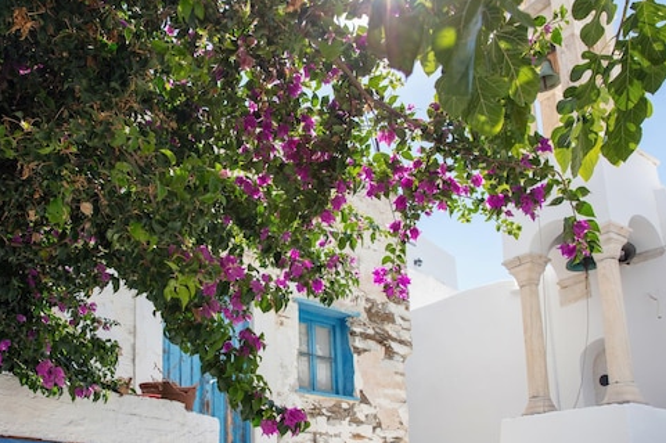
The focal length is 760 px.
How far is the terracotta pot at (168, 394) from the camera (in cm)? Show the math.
Opposite edges: (139, 387), (196, 397)
Physical span ≈ 34.7 cm
Span in the image = √((196 − 139)² + (397 − 387)²) = 58 px
Distance from the camera = focal length × physical span / span in the image = 760 × 34.7 / 58 = 454.7 cm
